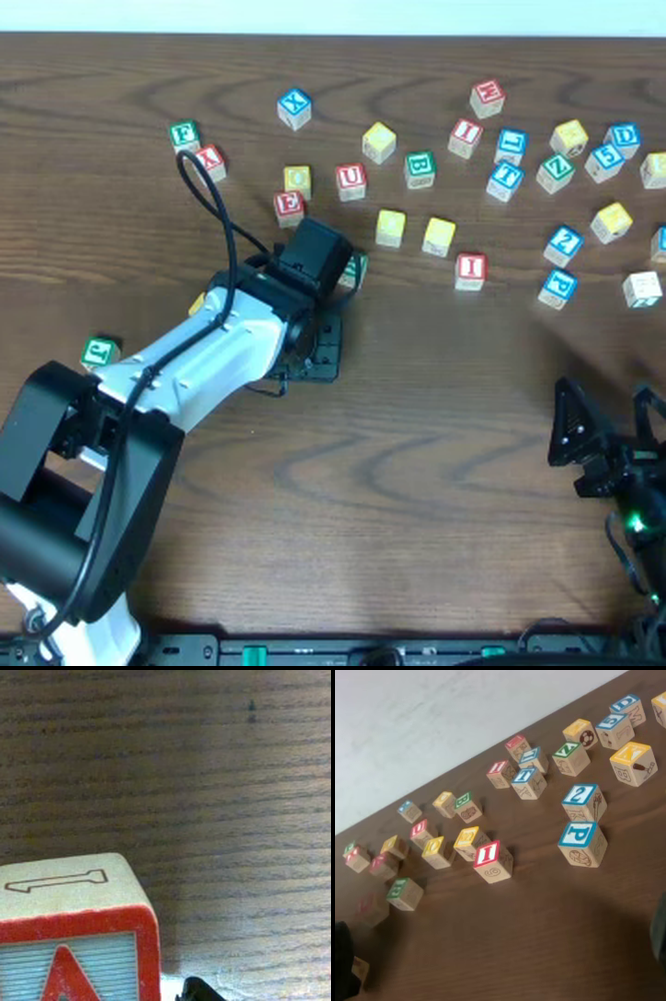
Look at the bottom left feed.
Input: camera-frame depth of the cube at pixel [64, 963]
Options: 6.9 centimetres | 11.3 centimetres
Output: 6.9 centimetres
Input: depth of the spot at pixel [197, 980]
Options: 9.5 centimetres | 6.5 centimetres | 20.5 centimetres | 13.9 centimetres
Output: 9.5 centimetres
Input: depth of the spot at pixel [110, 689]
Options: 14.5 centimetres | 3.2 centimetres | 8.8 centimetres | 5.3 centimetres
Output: 8.8 centimetres
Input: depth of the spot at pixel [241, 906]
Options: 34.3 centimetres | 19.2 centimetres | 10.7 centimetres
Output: 10.7 centimetres
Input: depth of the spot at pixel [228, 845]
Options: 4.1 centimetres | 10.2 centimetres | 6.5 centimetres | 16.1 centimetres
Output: 10.2 centimetres
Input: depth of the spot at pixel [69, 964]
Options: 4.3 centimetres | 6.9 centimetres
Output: 6.9 centimetres
